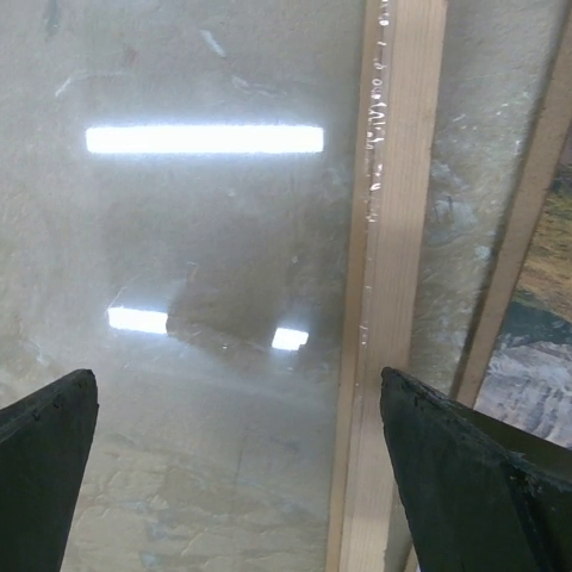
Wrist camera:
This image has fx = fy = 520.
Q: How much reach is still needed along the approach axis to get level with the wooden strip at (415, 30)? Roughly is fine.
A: 2 inches.
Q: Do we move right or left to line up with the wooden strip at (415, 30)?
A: Right.
